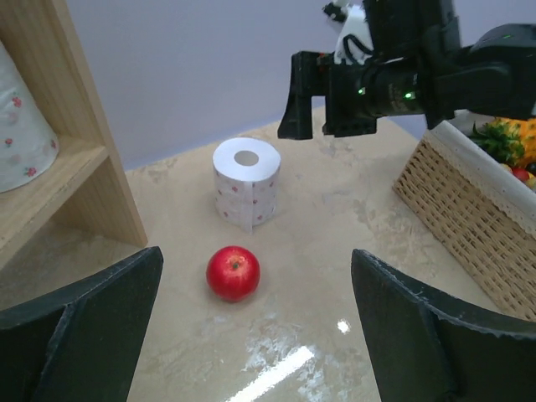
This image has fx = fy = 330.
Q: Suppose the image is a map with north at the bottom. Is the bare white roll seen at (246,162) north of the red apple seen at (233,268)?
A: No
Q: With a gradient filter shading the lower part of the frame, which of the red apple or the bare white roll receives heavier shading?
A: The red apple
